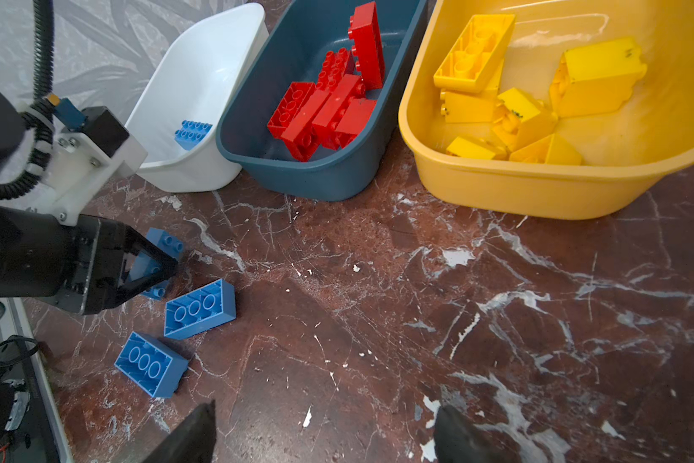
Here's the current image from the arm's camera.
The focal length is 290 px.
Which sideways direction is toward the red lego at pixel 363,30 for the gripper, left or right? right
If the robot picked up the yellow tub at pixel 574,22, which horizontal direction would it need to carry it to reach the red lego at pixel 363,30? left
